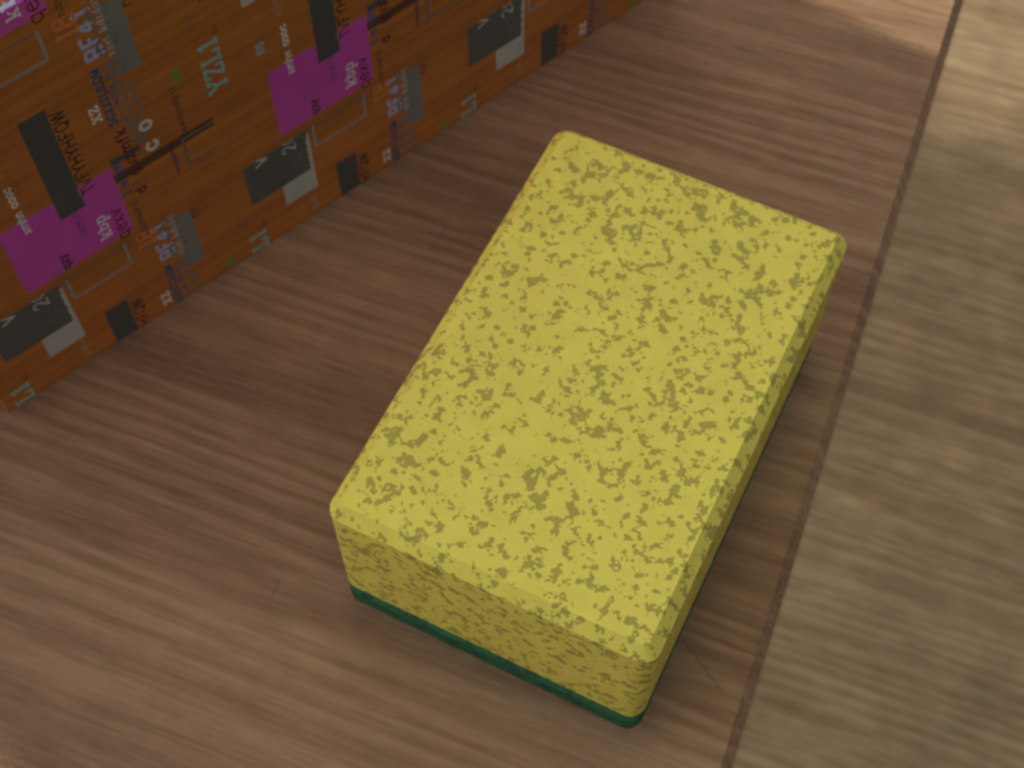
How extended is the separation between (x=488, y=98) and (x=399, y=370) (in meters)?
0.07

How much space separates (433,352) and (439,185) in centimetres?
7.4

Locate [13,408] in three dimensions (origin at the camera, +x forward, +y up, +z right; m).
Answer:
(0.272, -0.005, -0.095)

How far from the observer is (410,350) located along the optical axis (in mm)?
280

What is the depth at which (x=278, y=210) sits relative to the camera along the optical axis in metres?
0.28

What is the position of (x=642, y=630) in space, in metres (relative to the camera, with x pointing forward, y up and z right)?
(0.212, -0.037, 0.019)

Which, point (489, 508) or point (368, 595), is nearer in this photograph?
point (489, 508)

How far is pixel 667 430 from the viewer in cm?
22.8

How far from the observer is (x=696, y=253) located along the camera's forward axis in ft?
0.80

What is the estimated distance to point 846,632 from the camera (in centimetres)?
105.4

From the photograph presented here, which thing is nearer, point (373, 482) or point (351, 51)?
point (373, 482)

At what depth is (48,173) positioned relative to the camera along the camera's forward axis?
9.22 inches

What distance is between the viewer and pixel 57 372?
27.3 cm

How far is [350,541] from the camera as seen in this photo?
0.23 m

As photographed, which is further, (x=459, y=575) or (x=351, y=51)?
(x=351, y=51)

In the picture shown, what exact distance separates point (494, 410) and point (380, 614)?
4.8 centimetres

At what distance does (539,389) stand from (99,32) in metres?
0.09
